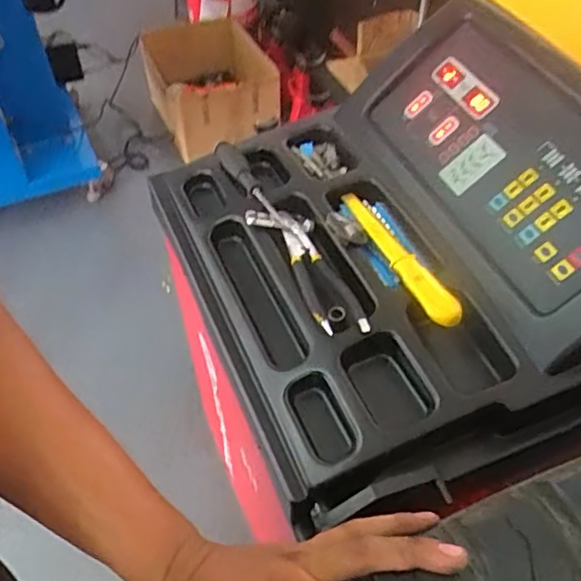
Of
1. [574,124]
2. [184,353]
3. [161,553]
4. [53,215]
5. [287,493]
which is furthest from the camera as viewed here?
[53,215]

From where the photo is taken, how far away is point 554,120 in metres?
0.715

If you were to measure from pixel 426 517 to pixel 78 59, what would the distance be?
2.267 m

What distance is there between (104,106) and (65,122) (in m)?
0.369

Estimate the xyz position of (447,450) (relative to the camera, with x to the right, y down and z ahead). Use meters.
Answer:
(0.168, 0.171, 0.650)

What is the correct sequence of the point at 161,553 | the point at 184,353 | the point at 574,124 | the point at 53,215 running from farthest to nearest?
the point at 53,215 > the point at 184,353 > the point at 574,124 > the point at 161,553

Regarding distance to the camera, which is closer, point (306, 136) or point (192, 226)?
point (192, 226)

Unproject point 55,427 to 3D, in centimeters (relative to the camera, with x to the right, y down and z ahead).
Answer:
(-14.4, 8.4, 37.2)

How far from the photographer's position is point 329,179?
2.849 ft

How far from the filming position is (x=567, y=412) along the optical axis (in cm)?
65.9

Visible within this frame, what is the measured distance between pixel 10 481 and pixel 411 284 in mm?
471

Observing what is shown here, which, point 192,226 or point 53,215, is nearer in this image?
point 192,226

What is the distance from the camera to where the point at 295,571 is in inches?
13.66

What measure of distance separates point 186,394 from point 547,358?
54.02 inches

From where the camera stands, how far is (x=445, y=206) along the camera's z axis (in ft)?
2.587

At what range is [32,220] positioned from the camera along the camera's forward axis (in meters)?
2.020

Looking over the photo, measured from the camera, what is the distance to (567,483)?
0.360m

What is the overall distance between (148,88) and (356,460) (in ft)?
6.357

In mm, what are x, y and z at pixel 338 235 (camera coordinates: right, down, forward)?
(59, -66, 759)

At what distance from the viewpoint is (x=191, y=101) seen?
2127mm

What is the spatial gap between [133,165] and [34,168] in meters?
0.386

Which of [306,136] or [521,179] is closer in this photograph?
[521,179]

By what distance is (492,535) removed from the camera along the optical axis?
34.1 cm
